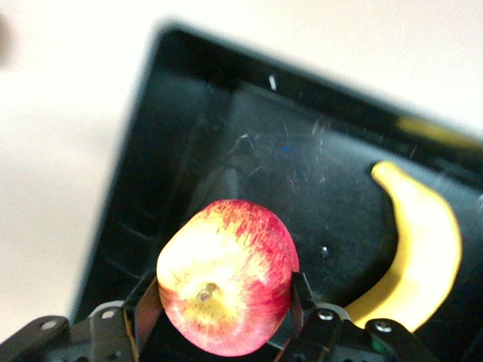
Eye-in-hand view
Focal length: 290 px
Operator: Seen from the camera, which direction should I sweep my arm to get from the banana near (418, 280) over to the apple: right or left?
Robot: left
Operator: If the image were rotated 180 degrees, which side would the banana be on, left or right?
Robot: left
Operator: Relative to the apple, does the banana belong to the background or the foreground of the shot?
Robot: the background
